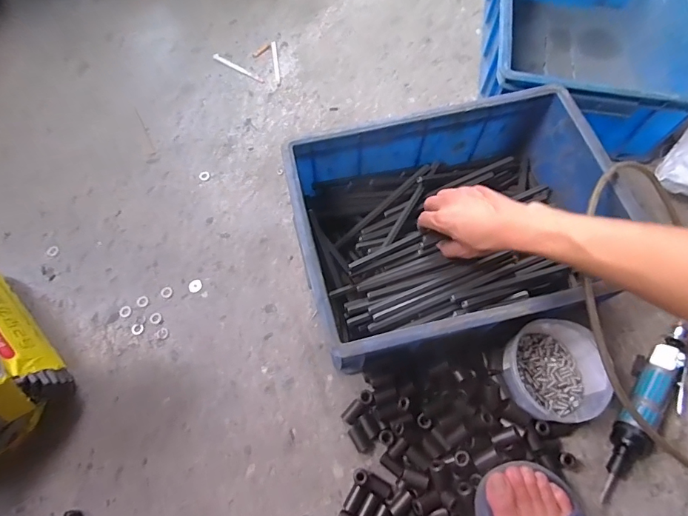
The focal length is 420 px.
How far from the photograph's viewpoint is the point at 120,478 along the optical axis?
1.710ft

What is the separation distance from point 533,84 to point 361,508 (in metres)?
0.607

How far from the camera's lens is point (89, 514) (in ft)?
1.639

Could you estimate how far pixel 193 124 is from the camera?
0.746 meters

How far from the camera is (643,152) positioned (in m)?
0.673

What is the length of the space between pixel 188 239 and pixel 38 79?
0.499 m

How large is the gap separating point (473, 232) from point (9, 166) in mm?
785

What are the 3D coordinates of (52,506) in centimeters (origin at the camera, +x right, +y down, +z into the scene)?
(-35.5, 30.1, 50.4)

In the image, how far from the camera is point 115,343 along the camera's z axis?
1.927 ft

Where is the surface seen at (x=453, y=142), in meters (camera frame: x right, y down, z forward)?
(0.163, -0.172, 0.619)

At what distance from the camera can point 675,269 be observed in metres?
0.342

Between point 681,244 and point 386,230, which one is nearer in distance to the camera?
point 681,244

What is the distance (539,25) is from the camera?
83.0cm

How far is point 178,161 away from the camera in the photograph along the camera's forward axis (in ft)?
2.325

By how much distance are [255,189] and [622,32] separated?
0.741 metres

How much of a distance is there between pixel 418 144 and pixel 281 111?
0.290 m

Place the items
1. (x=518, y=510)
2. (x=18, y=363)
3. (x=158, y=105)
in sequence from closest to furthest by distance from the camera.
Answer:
(x=518, y=510), (x=18, y=363), (x=158, y=105)

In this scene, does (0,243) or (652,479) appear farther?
(0,243)

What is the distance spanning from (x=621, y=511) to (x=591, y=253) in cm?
34.2

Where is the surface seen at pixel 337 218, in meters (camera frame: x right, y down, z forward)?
(-0.010, -0.059, 0.615)

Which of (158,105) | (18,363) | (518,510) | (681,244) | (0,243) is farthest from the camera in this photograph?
(158,105)

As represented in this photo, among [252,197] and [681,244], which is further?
[252,197]

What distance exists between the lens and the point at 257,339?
587 millimetres
